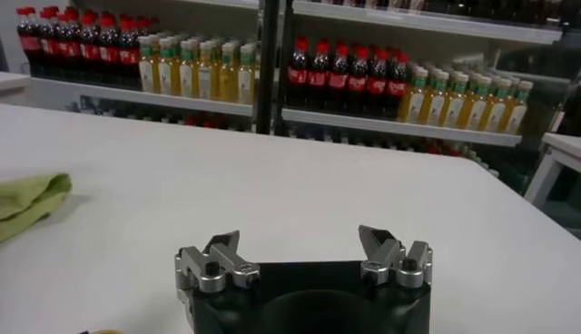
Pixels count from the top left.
Q1. depth from camera for point (427, 103)
(Unit: mm) Number only.
A1. 1073

Q2. Measure the straight-line distance from point (320, 103) to point (435, 167). (Unit: mm) Number only.
A2. 602

Q3. In this image, which is closer: point (435, 167) or point (360, 256)?
A3. point (360, 256)

